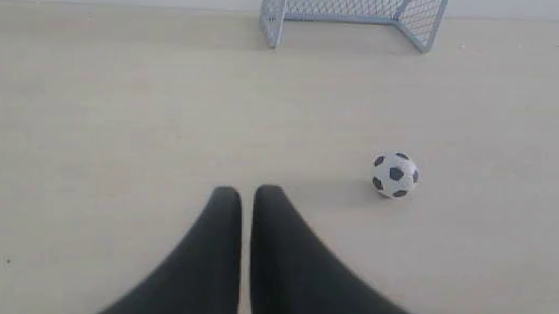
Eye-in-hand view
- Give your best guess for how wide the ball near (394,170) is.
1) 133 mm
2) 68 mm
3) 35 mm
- 3
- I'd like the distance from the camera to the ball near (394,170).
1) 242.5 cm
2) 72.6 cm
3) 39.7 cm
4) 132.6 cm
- 3
